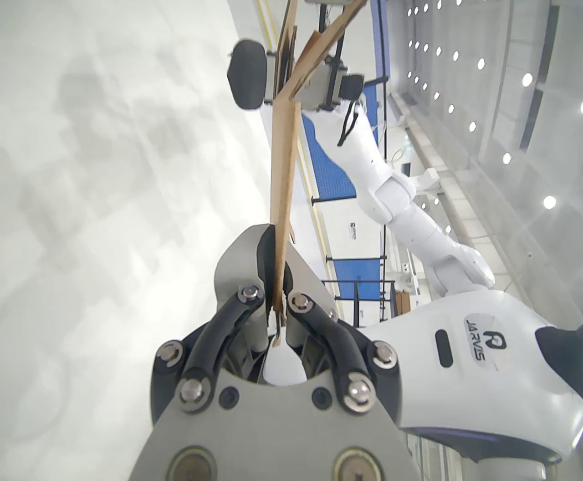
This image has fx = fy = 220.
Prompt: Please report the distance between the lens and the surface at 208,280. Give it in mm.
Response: Roughly 392 millimetres from the viewpoint.

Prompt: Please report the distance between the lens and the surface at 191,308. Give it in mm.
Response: Roughly 345 millimetres from the viewpoint.

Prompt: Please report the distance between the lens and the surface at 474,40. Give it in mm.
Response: Roughly 3456 millimetres from the viewpoint.

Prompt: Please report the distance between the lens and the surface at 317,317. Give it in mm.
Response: Roughly 83 millimetres from the viewpoint.

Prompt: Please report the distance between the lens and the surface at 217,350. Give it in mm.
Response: Roughly 69 millimetres from the viewpoint.

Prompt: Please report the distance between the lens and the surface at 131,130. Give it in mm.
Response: Roughly 259 millimetres from the viewpoint.

